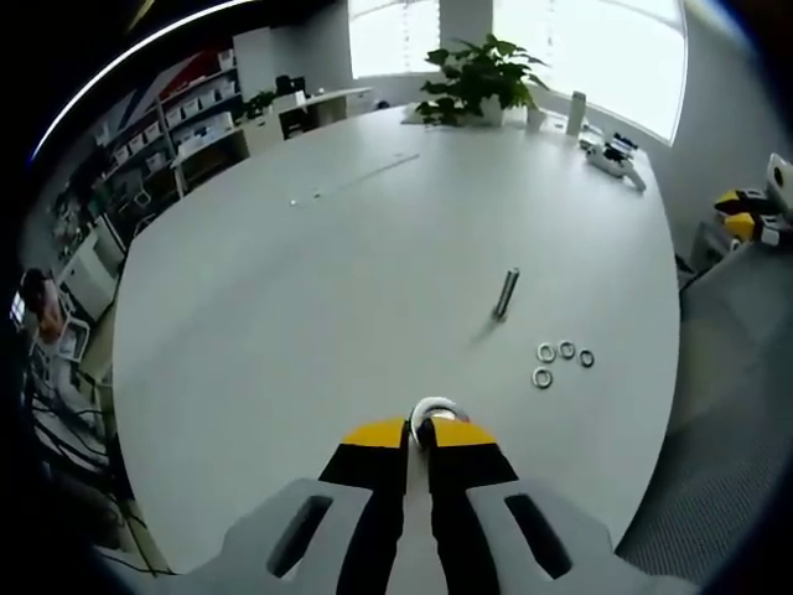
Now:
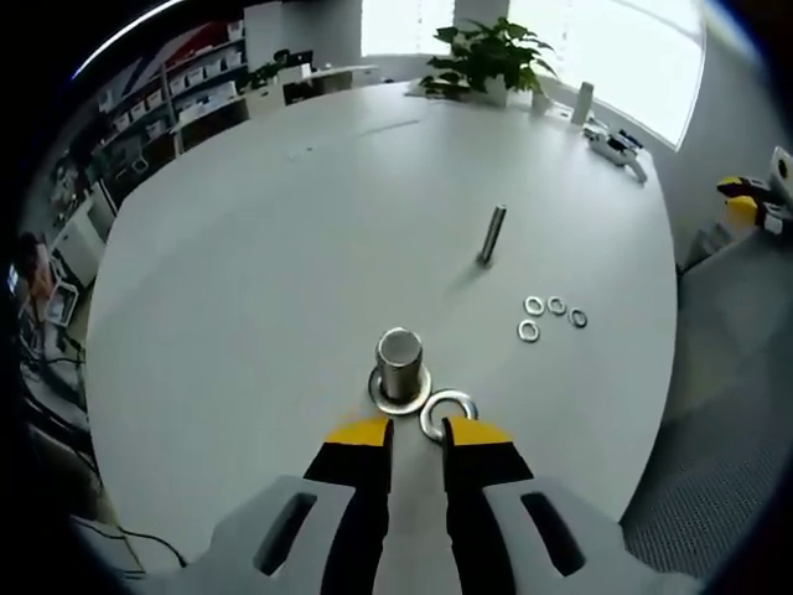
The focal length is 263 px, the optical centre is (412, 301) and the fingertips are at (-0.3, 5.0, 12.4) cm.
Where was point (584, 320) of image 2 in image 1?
[591, 359]
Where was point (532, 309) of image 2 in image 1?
[544, 356]
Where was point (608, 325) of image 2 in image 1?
[614, 361]
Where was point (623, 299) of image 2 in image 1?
[627, 330]
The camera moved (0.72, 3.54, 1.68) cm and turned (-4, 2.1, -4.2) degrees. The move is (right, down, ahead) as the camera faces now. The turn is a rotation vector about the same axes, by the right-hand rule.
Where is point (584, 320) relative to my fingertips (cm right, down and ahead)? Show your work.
Match in image 1: (591, 359)
Lens distortion: too large to triangulate
Estimated depth: about 19.3 cm
Right of the camera: about 15.0 cm
Down from the camera: about 1.7 cm
From the fingertips = (right, down, depth) - fingertips = (15.0, 1.7, 19.3) - (-0.3, 5.0, 12.4) = (15.3, -3.3, 6.9) cm
Between the fingers? no
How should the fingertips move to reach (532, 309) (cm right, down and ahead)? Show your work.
Match in image 1: (544, 356)
Lens distortion: too large to triangulate
Estimated depth: about 19.8 cm
Right of the camera: about 9.8 cm
Down from the camera: about 0.7 cm
From the fingertips = (right, down, depth) - fingertips = (9.8, 0.7, 19.8) - (-0.3, 5.0, 12.4) = (10.1, -4.3, 7.4) cm
Between the fingers? no
